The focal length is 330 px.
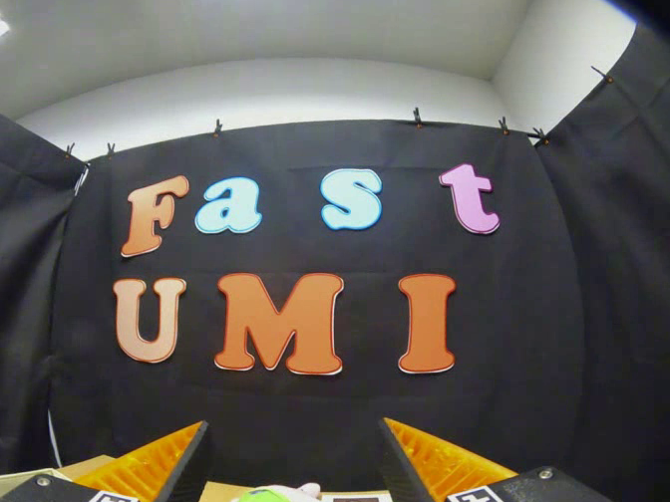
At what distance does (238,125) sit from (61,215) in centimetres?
93.4

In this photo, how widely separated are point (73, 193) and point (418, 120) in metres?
1.591

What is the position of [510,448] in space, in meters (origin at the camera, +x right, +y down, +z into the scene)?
(0.523, 0.601, 0.652)

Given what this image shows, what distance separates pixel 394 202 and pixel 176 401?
0.952 metres

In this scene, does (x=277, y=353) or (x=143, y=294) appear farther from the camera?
(x=143, y=294)

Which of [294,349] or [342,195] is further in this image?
[342,195]

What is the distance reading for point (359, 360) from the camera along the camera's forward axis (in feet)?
2.641

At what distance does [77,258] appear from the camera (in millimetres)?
994

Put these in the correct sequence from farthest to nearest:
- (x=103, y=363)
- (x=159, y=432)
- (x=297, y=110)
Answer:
1. (x=297, y=110)
2. (x=103, y=363)
3. (x=159, y=432)

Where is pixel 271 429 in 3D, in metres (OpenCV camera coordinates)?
(-0.156, 0.535, 0.723)

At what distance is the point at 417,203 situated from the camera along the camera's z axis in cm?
99.6

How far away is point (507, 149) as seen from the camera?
3.525 ft

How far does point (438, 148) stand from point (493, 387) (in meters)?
0.907

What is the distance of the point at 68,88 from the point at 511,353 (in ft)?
12.334

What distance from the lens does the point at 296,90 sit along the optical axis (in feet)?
5.871

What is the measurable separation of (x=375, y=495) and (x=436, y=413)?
0.299 meters

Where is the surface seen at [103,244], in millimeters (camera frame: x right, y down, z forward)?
(-885, -57, 1037)

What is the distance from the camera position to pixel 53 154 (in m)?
1.065

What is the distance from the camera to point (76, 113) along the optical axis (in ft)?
6.203

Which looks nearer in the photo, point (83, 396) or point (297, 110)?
point (83, 396)

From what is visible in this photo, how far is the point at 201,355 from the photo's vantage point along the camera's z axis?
82.7 centimetres

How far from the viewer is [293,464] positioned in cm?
67.5

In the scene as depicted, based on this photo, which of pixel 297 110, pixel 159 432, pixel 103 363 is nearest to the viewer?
pixel 159 432
